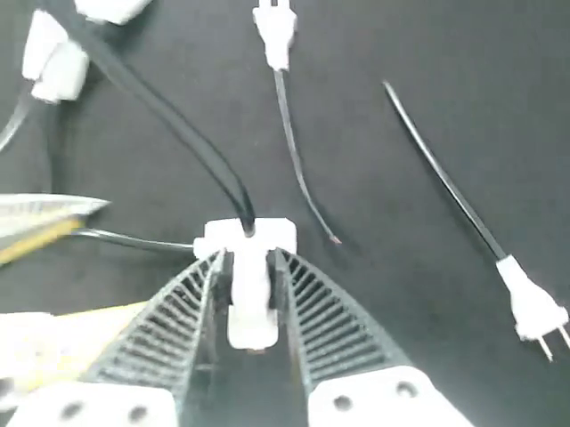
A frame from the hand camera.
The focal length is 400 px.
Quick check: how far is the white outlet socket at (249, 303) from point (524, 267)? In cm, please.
18 centimetres
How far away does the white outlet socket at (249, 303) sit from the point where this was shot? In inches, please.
5 inches
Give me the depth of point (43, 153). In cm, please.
26 centimetres
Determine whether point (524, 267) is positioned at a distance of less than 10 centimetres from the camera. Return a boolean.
false
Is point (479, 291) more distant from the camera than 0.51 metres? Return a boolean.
false
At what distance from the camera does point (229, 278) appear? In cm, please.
12 centimetres
